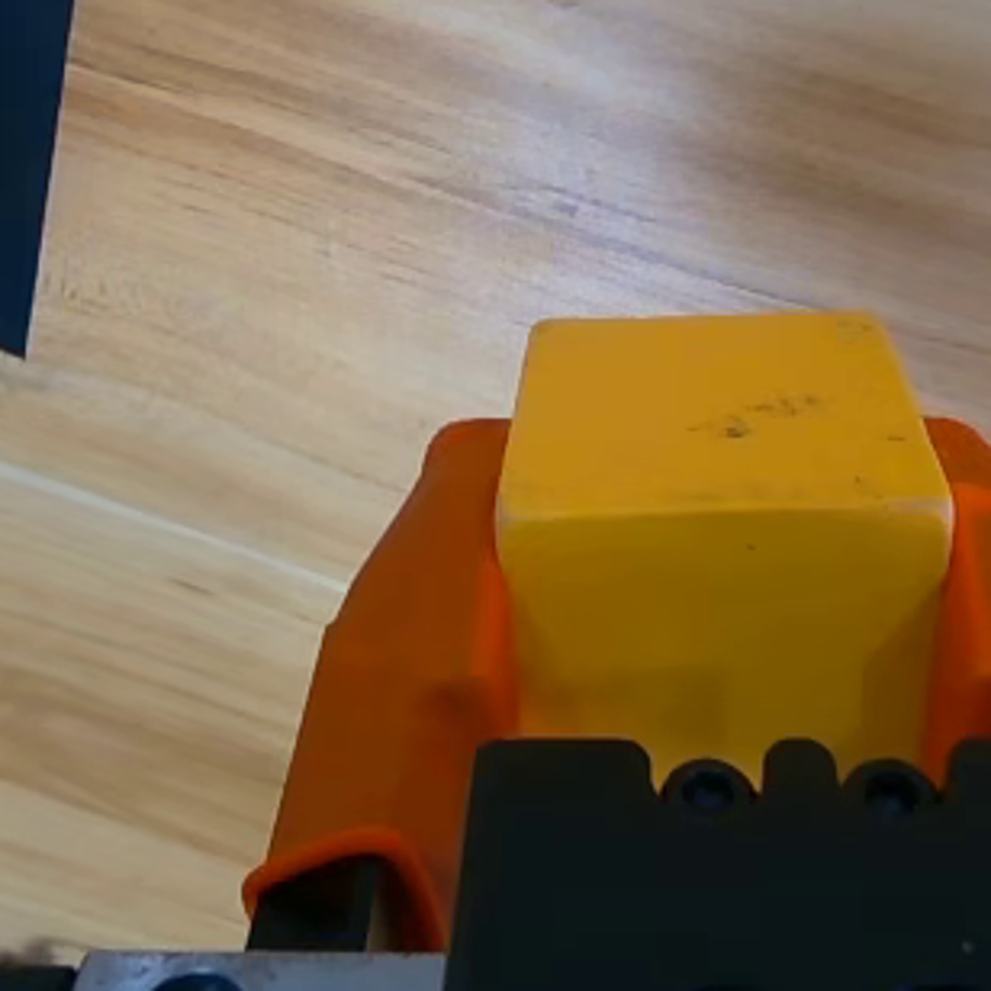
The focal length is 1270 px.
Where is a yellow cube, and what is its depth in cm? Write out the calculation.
Pixel: (725, 493)
Edge pixels: (500, 550), (947, 542)
Size in pixels = √((947 - 500)² + (550 - 542)²) = 447 px
True size ≈ 4.1 cm
Depth = focal length · true size / size in pixels = 1270 · 4.1 / 447 = 11.6 cm
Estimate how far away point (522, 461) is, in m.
0.121
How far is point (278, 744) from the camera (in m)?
0.306
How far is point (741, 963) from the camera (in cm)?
6.9
